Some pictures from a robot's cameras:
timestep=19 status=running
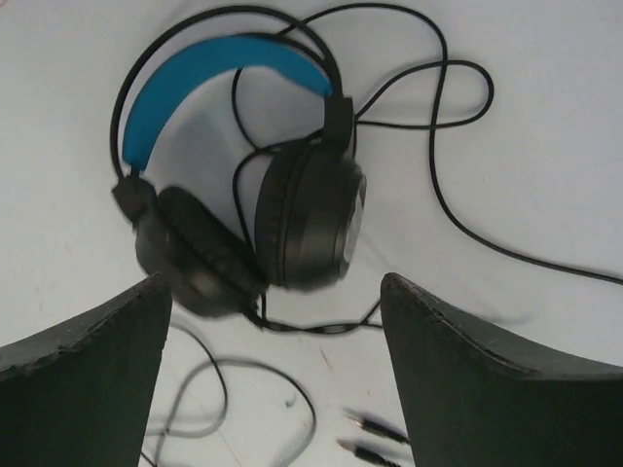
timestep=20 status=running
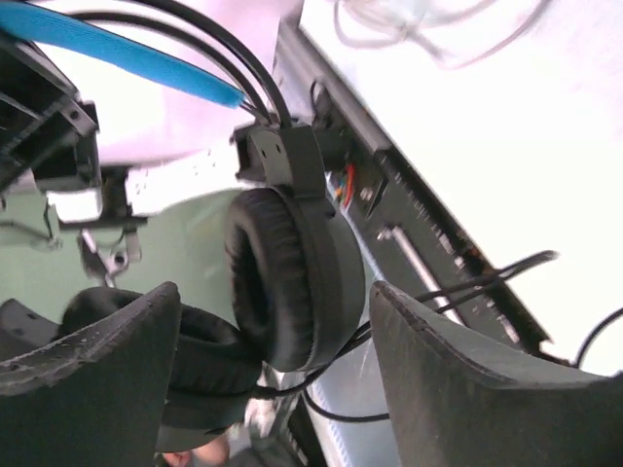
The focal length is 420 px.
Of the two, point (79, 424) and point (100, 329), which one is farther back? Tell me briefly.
point (100, 329)
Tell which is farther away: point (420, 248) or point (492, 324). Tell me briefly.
I'd go with point (420, 248).
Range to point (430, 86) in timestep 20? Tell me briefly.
Looks like 41.9 centimetres.
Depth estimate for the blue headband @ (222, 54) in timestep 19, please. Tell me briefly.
It's about 30.4 centimetres away.
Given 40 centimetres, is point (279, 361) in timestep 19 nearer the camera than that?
Yes.
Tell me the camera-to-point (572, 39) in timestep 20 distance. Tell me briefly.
I'd say 29.1 centimetres.
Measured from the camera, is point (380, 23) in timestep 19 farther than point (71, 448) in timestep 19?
Yes.
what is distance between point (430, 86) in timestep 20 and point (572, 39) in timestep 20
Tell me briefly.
Approximately 14.1 centimetres.
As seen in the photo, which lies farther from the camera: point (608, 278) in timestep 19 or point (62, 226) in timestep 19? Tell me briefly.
Point (62, 226) in timestep 19 is the more distant one.
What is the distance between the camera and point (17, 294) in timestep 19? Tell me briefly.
37.5 centimetres, roughly.
